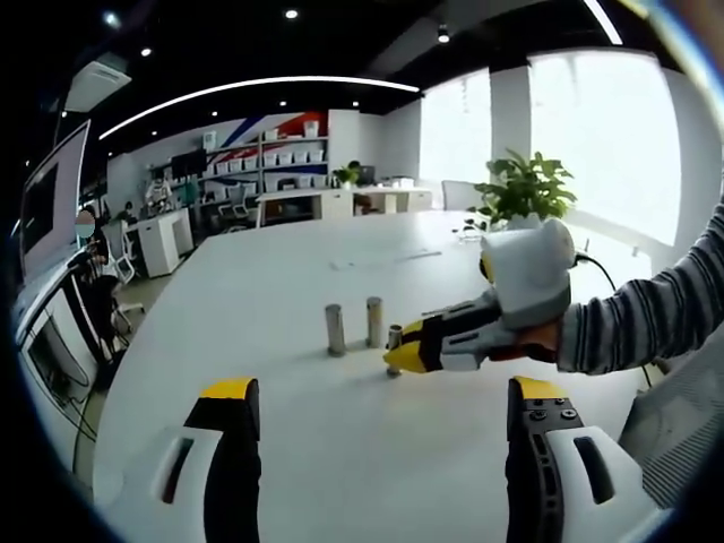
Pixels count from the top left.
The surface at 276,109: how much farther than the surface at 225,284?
Roughly 3.64 m.
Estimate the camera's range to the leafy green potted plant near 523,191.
Roughly 0.69 m.
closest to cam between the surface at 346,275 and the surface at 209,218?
The surface at 346,275.
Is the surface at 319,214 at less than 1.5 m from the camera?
No.
